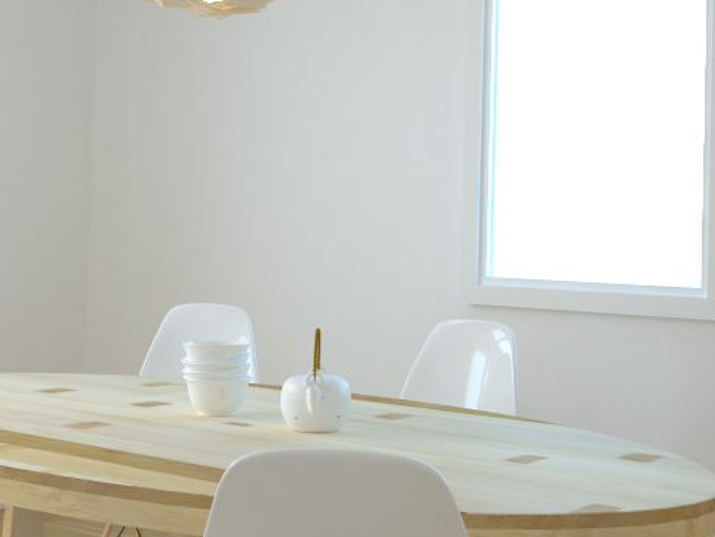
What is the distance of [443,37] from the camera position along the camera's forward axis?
4.40m

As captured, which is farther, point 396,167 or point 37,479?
point 396,167

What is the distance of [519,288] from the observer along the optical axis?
4186mm

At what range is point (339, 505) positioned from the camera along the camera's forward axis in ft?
4.93

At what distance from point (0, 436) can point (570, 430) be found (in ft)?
3.85

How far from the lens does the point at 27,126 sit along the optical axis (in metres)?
5.20

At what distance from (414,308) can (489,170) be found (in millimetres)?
564

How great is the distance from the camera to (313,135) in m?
4.75

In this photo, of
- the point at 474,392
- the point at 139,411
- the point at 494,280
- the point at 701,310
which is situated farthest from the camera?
the point at 494,280

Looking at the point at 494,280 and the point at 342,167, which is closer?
the point at 494,280

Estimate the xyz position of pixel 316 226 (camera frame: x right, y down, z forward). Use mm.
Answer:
(-150, -157, 4749)

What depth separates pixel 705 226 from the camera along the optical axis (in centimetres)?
382

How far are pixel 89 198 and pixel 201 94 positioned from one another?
2.46 ft

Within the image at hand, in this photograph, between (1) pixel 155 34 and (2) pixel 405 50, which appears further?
(1) pixel 155 34

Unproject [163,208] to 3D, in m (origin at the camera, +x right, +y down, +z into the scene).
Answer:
(-0.78, -0.24, 5.22)

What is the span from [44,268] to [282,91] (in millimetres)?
1282

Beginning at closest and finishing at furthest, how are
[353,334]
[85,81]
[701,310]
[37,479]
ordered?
[37,479]
[701,310]
[353,334]
[85,81]

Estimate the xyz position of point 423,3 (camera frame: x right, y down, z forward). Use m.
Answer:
(0.23, -0.92, 4.45)

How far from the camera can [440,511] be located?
4.92ft

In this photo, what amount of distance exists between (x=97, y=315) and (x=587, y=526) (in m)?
3.75

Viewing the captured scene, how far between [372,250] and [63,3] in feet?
5.83

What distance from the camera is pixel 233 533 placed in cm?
154

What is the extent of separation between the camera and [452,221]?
14.4ft
